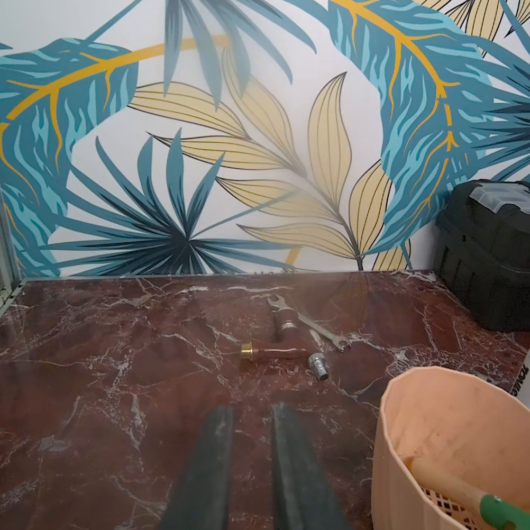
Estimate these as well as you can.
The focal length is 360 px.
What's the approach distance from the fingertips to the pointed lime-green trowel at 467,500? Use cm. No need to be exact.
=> 9 cm.
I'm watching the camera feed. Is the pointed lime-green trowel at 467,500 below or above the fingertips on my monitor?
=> Below.
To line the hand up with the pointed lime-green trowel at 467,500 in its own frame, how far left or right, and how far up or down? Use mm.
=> Right: 167 mm; down: 216 mm.
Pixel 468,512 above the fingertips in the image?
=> No.
